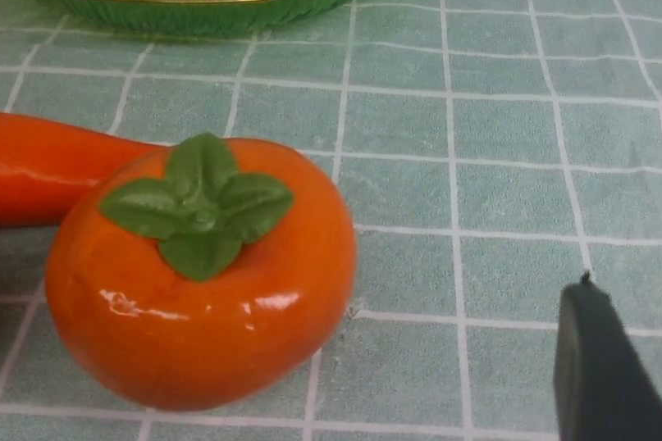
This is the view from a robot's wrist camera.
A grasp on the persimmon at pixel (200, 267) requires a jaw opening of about 0.09 m.
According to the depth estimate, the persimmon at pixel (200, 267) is 0.19 m from the camera.
